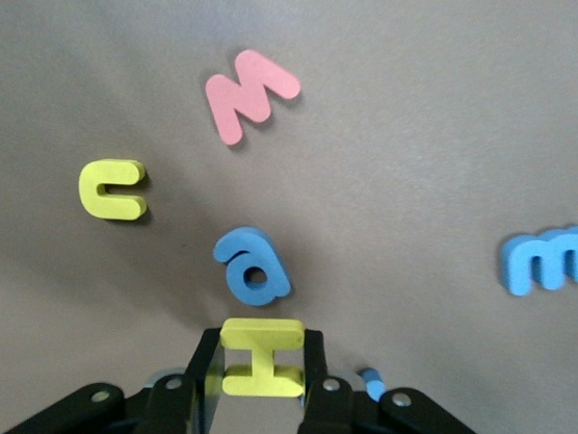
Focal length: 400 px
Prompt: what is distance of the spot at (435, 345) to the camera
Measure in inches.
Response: About 7.3 in from the camera.

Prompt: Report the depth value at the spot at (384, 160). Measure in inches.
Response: The spot at (384, 160) sits about 6.4 in away.

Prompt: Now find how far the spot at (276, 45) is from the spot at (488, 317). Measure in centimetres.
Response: approx 14.8 cm

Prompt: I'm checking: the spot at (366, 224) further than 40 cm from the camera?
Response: nope

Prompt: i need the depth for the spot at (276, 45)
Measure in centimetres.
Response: Close to 15.1 cm.

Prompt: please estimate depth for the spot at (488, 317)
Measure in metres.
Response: Roughly 0.181 m from the viewpoint.

